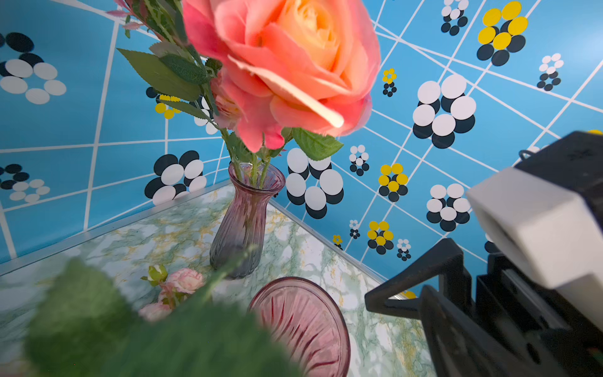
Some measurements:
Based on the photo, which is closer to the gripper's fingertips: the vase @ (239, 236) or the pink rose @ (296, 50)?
the pink rose
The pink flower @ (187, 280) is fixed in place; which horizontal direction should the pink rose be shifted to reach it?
left
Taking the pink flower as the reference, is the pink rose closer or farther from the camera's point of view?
closer
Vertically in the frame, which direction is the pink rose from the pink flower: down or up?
up
